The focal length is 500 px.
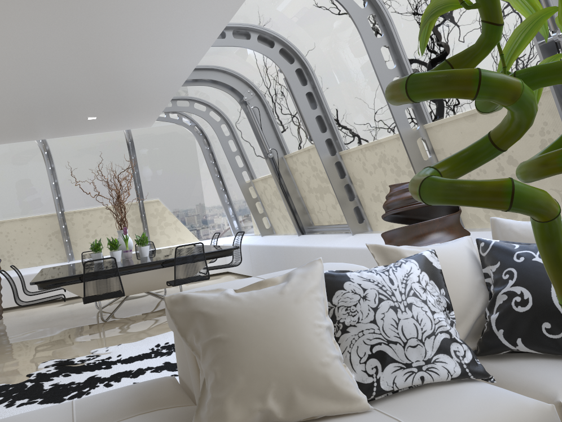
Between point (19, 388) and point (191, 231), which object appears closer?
point (19, 388)

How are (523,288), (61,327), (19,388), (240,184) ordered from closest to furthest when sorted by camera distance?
(523,288) < (19,388) < (61,327) < (240,184)

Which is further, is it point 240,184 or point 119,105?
point 240,184

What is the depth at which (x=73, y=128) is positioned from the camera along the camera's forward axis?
794 cm

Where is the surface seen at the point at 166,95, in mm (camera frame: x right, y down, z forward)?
(-1546, -1557, 6770)

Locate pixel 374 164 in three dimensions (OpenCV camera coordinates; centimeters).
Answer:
(102, -51, 548)

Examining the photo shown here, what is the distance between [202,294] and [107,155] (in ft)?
28.7

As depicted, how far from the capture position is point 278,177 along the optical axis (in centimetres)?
737

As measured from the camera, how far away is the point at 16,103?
20.0 ft

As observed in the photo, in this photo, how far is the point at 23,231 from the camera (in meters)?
9.86

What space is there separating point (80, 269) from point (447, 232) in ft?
16.3

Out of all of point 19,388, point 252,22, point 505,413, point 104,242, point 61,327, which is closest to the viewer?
point 505,413

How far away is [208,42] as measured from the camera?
195 inches

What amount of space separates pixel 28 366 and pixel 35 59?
2.96 metres

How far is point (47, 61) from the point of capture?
191 inches

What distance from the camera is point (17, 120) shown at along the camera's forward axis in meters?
6.93

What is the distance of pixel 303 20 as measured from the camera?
5.25 metres

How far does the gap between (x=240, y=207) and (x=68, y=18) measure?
6444 mm

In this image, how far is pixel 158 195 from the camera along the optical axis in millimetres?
10261

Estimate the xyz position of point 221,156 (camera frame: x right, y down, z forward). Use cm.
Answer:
(-117, -108, 986)

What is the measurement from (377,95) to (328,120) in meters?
1.00

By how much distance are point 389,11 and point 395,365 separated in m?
3.59
